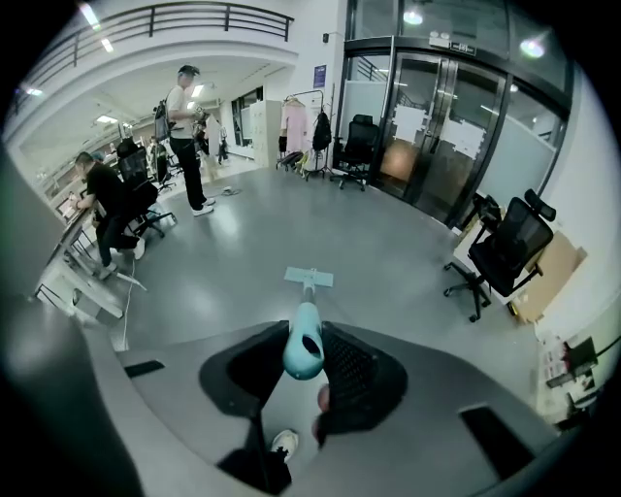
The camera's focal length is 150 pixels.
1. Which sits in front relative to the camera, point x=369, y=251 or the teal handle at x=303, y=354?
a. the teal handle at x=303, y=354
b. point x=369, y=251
a
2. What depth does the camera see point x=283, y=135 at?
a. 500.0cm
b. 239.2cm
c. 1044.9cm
b
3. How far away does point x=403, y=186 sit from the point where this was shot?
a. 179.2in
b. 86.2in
b
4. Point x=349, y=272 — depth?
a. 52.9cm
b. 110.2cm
b
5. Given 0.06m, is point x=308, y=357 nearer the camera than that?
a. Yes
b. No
b
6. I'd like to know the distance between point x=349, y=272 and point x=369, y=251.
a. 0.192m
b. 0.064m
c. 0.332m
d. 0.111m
c
